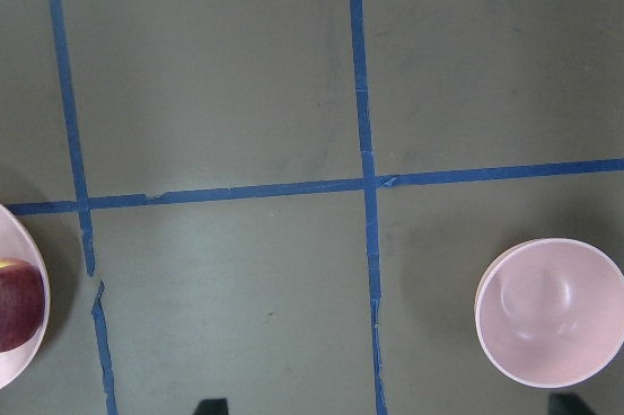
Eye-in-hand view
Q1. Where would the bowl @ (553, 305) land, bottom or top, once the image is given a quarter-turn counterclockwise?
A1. Top.

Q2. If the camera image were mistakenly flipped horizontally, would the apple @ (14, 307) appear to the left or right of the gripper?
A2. Right.

